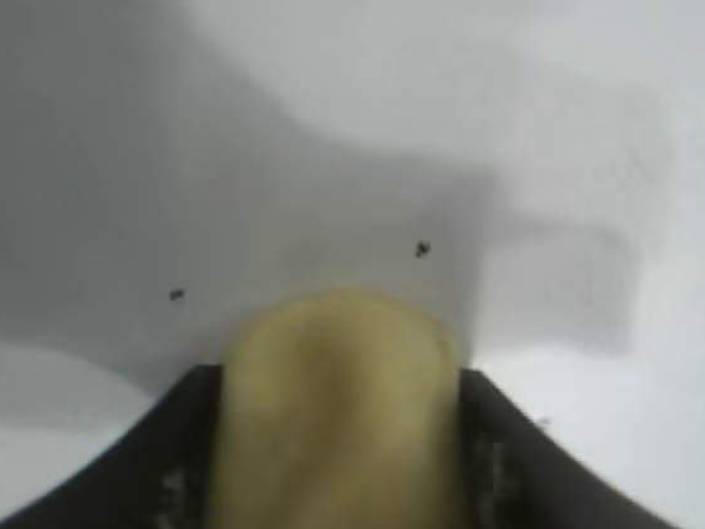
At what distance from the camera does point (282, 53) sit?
4.63 inches

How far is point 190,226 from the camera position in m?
0.12

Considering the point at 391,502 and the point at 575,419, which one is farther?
the point at 575,419

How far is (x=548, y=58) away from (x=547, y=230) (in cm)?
3.2

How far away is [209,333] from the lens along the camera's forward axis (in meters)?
0.13

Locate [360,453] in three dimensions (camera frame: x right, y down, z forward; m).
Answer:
(0.001, 0.031, 0.109)

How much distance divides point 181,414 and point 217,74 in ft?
0.20

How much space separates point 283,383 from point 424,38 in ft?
0.22

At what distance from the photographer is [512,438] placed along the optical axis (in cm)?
10.2

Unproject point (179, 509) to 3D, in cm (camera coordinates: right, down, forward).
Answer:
(-2.9, 4.1, 11.1)

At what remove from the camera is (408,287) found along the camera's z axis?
0.13m

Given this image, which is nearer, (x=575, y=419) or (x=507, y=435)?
(x=507, y=435)

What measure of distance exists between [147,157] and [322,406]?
0.06 metres

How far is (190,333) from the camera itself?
13.0 cm

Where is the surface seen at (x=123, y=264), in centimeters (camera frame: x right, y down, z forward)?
(-4.5, 0.0, 12.6)

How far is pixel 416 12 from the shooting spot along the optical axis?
11.5 cm

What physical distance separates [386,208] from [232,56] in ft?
0.13

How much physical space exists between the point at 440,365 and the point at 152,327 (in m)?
0.06

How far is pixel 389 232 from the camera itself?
12.7cm

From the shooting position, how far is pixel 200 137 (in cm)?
12.1
